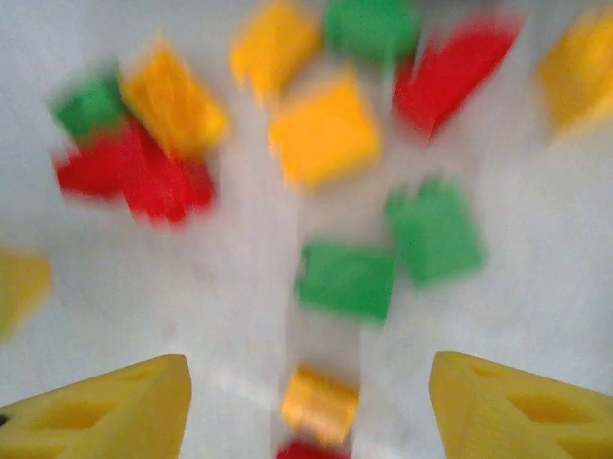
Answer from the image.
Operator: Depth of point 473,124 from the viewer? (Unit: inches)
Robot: I'd say 6.8 inches.
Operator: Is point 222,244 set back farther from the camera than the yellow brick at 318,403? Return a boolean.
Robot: True
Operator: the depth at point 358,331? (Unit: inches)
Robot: Somewhere near 7.0 inches.
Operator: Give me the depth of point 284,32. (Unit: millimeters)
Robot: Around 175 millimeters.
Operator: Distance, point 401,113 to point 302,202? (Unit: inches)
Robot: approx 2.4 inches
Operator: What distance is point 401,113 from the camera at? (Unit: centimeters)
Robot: Somewhere near 16.1 centimeters.
